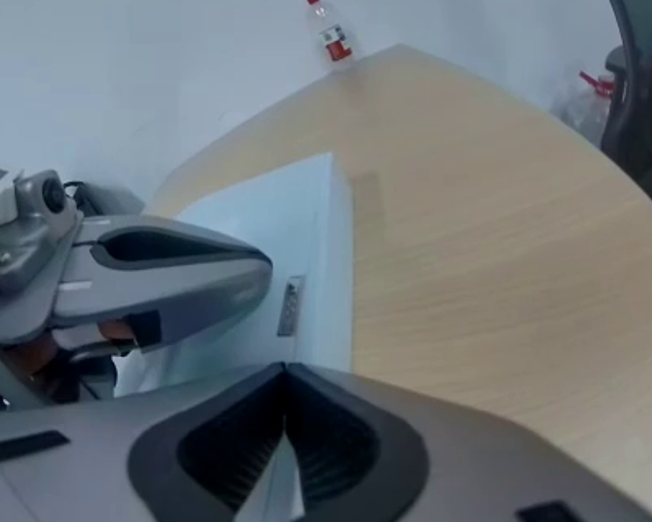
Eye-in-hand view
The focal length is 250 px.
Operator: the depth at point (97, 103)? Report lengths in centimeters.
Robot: 60.4 cm
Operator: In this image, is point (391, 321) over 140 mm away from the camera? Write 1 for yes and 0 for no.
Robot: 1
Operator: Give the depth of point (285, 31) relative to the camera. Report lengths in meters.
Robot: 0.556 m
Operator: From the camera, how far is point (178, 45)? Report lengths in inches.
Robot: 20.8 in
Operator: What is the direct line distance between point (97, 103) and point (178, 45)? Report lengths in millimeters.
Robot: 447 mm
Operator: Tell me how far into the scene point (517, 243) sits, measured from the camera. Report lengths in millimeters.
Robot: 162 mm
